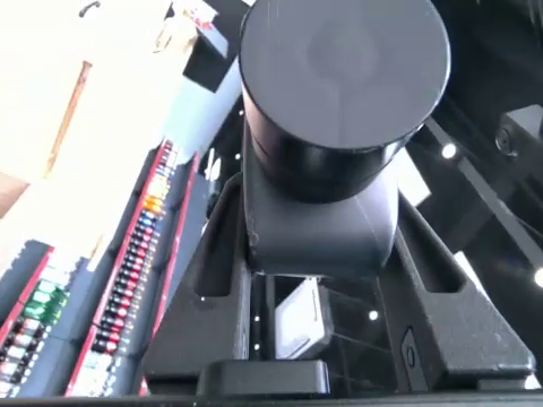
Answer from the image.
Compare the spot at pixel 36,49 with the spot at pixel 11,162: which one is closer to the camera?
The spot at pixel 36,49

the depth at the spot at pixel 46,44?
26.1 inches

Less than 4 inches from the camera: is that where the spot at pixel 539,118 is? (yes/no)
No

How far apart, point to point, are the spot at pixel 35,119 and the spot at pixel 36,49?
5.7 inches

